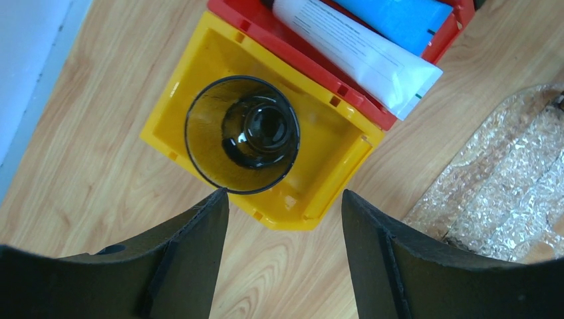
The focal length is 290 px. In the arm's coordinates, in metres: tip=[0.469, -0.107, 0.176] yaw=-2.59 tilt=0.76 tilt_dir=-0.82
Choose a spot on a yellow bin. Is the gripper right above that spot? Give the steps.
Yellow bin: pixel (341, 137)
Going straight down, the gripper lands at: (312, 156)
Offset right in the image ≈ 0.029 m
Offset up in the image ≈ 0.021 m
Image right, in the arm's axes = (cos(yaw), sin(yaw)) = (cos(-2.59), sin(-2.59)) = (-0.852, -0.524)
Image up, in the arm's axes = (-sin(yaw), cos(yaw)) = (0.524, -0.852)
Move = offset right × image right + offset up × image up = 0.029 × (-0.852, -0.524) + 0.021 × (0.524, -0.852) = (-0.014, -0.033) m
New position = tip + move = (0.469, -0.107) + (-0.014, -0.033) = (0.455, -0.140) m
Length of the move = √((-0.014)² + (-0.033)²) = 0.036 m
Lined up (within 0.02 m)? 0.036 ≥ 0.02, so no
